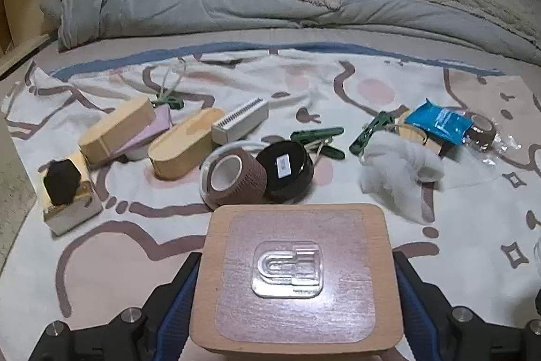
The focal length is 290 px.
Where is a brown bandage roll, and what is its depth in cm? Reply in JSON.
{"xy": [237, 179], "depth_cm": 19.2}
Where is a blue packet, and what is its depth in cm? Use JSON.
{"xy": [446, 123], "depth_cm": 26.6}
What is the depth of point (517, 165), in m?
0.27
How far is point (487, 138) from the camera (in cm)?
27.0
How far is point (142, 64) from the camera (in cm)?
34.8
